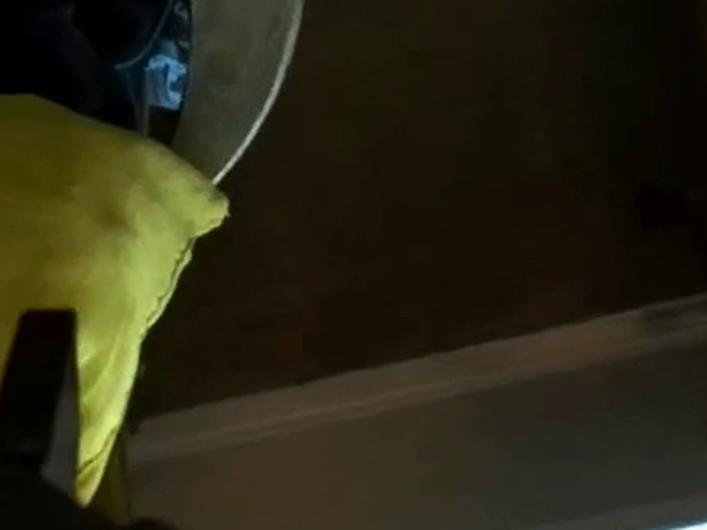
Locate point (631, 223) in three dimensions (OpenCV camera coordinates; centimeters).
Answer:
(30.5, -4.9, 139.5)

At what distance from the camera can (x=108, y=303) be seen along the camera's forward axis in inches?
19.94

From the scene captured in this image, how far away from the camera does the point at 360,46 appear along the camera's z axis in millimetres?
1331

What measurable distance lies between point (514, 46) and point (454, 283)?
0.917 ft

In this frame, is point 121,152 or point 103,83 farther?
point 103,83

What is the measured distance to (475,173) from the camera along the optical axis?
1.377 metres

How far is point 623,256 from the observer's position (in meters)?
1.407

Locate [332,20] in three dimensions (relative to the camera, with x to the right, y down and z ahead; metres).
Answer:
(-0.025, -0.272, 1.321)

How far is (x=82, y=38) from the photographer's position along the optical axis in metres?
0.658

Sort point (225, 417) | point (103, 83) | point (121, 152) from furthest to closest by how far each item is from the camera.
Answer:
1. point (225, 417)
2. point (103, 83)
3. point (121, 152)

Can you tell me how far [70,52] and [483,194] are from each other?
0.798 meters

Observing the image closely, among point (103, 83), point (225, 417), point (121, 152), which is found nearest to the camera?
point (121, 152)

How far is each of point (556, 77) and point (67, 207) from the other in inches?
36.35

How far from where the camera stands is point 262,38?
2.124 ft

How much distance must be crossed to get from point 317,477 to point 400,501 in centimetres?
10.7

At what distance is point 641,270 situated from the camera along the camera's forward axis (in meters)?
1.412

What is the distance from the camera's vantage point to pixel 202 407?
4.287 feet

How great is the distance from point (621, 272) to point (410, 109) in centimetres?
30.4

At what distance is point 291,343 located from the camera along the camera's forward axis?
1429mm

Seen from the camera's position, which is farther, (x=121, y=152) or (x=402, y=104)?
(x=402, y=104)

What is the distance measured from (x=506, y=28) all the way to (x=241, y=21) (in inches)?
28.87

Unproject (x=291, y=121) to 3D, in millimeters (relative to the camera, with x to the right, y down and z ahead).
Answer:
(-72, -164, 1354)
